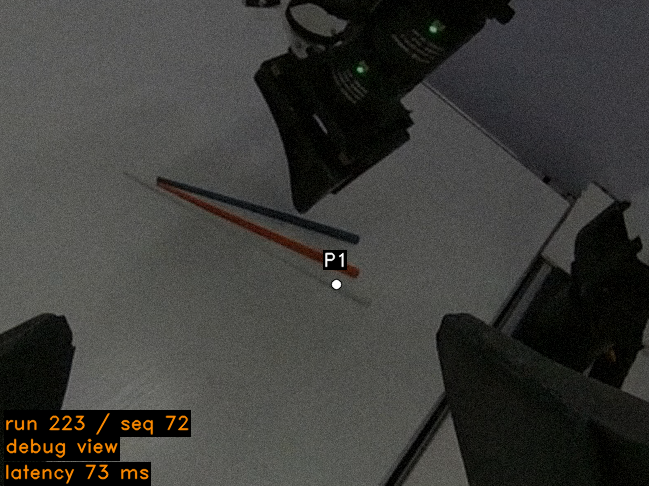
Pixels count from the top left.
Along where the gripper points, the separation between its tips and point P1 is 241 millimeters.
